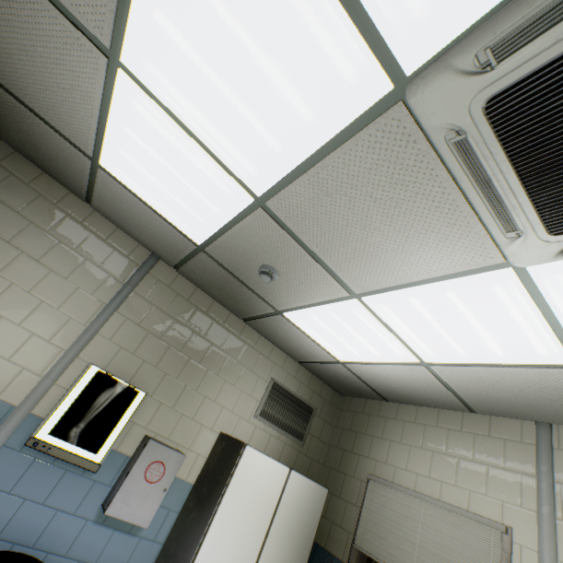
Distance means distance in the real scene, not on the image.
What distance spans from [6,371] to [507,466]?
4.22m

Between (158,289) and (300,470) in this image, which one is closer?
(158,289)

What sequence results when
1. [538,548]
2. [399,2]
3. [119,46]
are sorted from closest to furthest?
[399,2] < [119,46] < [538,548]

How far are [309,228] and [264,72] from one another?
861 mm

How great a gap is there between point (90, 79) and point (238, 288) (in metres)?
1.89

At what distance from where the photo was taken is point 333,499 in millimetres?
3463

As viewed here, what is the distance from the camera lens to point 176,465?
272 centimetres

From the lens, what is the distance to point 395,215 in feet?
4.96

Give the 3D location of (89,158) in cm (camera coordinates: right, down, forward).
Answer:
(-147, -94, 229)

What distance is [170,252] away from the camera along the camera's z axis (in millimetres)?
2984

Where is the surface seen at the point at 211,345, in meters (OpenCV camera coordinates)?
(-0.80, 0.73, 3.35)

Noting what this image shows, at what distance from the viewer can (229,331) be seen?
3520mm

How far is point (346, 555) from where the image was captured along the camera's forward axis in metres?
2.99

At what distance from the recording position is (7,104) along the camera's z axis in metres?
2.17

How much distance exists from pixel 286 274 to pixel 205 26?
1.57 meters

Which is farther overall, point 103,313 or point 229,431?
point 229,431

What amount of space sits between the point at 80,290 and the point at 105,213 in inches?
30.7

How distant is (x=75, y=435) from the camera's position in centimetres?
242

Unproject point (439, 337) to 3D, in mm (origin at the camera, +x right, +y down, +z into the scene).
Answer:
(1176, 421, 2186)

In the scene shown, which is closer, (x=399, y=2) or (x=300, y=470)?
(x=399, y=2)

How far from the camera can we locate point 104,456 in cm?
249

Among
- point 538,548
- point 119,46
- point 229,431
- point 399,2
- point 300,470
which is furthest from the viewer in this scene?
point 300,470

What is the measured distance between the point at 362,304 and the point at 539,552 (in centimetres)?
214
